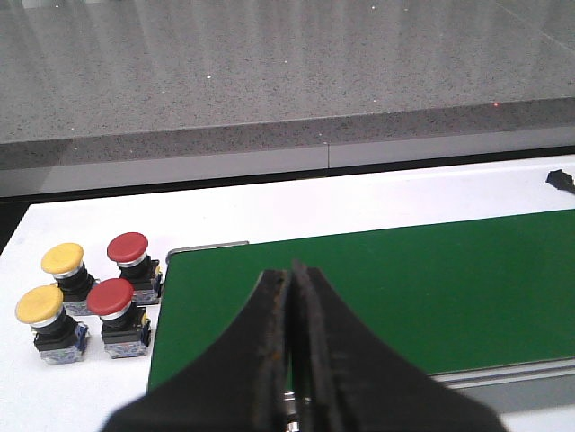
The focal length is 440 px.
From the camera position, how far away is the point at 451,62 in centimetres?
66.0

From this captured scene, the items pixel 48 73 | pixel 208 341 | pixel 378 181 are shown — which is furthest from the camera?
pixel 48 73

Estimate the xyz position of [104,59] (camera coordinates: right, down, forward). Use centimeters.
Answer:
(-31.2, -23.0, 75.3)

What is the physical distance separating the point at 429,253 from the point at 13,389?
39.2cm

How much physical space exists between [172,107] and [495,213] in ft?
1.435

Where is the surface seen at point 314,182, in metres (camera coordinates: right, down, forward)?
(0.037, -0.019, 0.610)

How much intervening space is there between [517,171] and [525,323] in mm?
318

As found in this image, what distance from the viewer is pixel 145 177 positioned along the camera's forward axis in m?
0.606

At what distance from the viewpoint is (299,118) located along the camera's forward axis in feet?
1.832

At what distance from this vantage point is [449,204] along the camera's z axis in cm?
55.6

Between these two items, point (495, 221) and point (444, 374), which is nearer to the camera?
point (444, 374)

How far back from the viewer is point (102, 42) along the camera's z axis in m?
0.818

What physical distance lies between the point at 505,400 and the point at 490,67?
1.535 feet

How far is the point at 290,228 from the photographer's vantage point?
0.541 m

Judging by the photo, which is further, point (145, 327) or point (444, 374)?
point (145, 327)

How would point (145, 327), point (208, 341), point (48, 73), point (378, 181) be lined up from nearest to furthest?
1. point (208, 341)
2. point (145, 327)
3. point (378, 181)
4. point (48, 73)

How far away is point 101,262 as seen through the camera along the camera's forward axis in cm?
51.5

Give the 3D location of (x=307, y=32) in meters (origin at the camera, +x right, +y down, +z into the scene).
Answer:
(0.035, -0.294, 0.800)

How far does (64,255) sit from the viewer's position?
421 millimetres

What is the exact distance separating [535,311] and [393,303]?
107mm

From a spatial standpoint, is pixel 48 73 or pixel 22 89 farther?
pixel 48 73

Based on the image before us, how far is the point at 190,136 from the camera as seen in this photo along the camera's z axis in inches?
22.11

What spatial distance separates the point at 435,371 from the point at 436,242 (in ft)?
0.428
